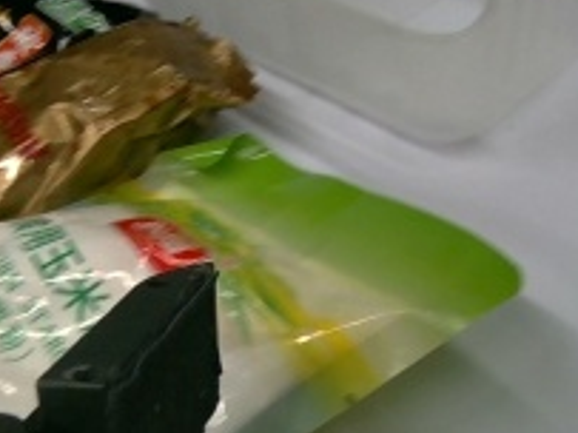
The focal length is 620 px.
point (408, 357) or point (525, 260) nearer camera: Point (408, 357)
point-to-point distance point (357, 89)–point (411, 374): 0.12 m
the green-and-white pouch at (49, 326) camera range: 0.16 m
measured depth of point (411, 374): 0.17 m
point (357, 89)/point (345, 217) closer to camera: Point (345, 217)
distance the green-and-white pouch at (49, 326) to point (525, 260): 0.14 m
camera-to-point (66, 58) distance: 0.25 m
